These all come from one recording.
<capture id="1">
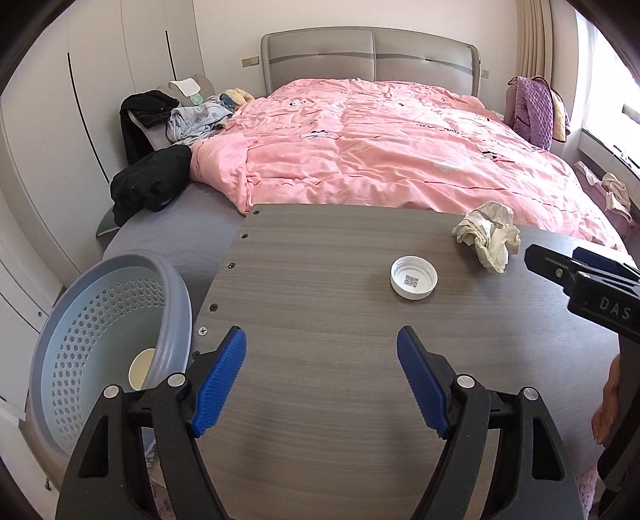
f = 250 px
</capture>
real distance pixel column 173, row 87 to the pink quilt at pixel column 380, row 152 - 1.658 m
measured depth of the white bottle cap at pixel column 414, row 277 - 0.202 m
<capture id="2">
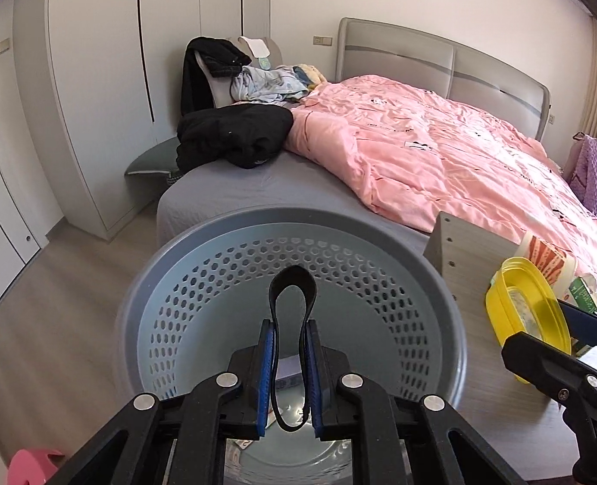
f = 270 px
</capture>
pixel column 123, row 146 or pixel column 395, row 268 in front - pixel column 395, row 268
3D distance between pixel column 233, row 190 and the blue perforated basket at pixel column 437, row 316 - 0.513 m
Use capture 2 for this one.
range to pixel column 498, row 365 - 0.165 m
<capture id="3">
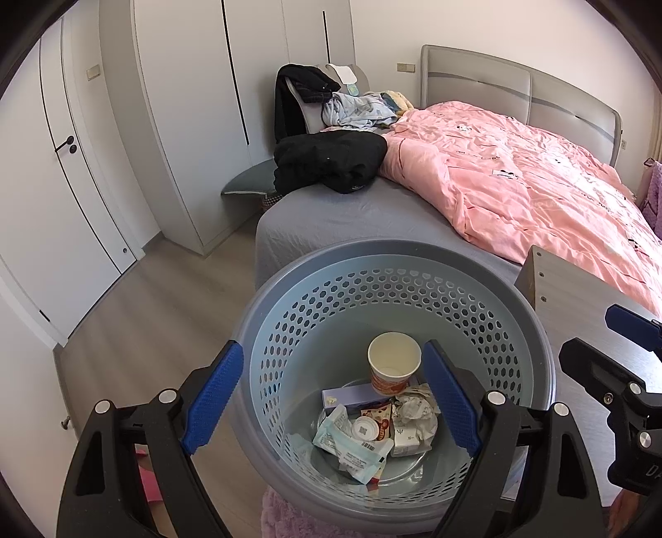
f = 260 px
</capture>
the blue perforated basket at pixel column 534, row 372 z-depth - 0.148 m
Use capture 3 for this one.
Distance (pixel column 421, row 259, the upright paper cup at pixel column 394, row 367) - 0.140 m
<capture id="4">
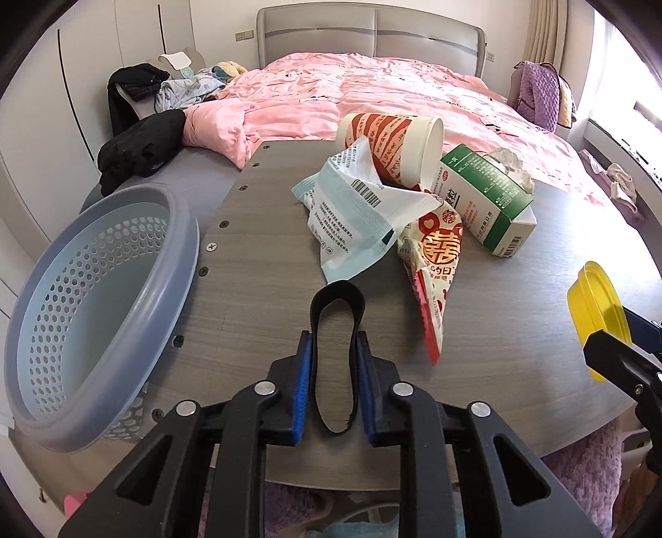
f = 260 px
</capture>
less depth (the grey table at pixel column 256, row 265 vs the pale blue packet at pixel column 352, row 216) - the pale blue packet
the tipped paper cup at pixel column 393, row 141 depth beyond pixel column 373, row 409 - 0.090 m
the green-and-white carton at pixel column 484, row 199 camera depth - 0.150 m
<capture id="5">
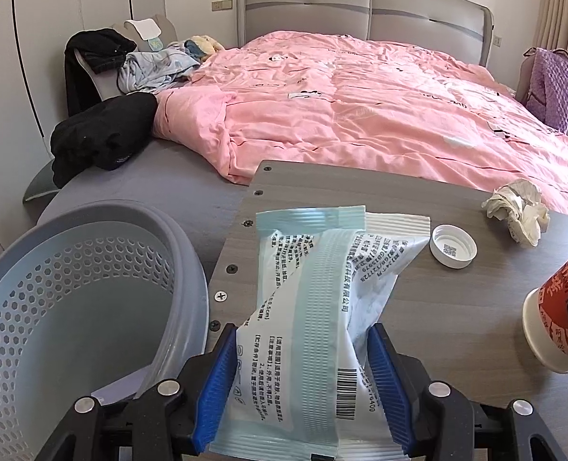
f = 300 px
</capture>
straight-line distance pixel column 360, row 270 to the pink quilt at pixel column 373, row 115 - 0.609 m
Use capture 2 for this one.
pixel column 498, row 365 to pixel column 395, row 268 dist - 0.139 m
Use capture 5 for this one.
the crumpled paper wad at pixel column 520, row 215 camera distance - 0.203 m
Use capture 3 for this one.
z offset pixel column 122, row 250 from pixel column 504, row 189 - 0.695 m
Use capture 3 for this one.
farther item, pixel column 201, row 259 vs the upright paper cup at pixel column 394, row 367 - pixel column 201, row 259
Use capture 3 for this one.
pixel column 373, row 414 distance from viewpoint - 0.331 m
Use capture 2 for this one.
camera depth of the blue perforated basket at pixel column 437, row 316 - 0.186 m
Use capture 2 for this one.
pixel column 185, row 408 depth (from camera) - 0.058 m
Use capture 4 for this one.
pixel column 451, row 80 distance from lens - 1.156 m
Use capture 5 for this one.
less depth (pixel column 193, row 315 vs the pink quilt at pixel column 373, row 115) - pixel column 193, row 315
